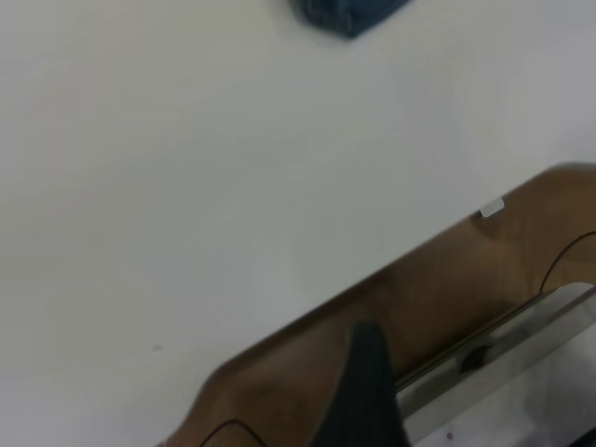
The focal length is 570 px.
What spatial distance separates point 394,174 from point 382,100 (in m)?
0.07

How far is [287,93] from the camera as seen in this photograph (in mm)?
478

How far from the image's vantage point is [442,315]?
430mm

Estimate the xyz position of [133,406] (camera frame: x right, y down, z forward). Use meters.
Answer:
(-0.117, 0.121, 0.393)

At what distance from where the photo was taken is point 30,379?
0.39 m

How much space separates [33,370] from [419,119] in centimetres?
35.1

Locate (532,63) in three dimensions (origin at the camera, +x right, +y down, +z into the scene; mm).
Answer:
(201, -147, 507)

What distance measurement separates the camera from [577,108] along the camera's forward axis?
497 millimetres

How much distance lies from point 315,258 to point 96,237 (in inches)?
6.48

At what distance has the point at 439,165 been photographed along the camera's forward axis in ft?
1.54

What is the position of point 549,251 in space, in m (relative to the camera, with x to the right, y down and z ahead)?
(0.193, 0.017, 0.452)

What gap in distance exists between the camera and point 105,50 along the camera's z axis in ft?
1.55

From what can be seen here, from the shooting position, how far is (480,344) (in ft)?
1.37

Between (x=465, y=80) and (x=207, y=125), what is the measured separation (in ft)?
0.74

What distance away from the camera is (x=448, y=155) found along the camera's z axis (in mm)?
473

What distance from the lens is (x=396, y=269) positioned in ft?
1.44

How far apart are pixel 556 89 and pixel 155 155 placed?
34.6cm

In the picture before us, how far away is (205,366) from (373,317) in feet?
0.42
